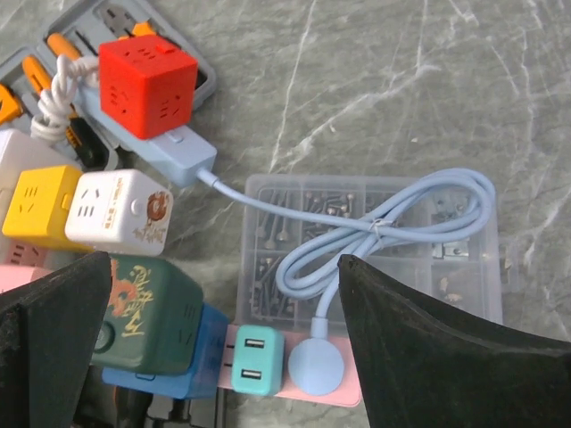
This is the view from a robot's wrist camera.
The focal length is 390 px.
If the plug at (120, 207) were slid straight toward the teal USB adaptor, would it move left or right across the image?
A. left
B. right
B
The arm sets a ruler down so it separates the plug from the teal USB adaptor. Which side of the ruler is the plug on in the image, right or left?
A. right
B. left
B
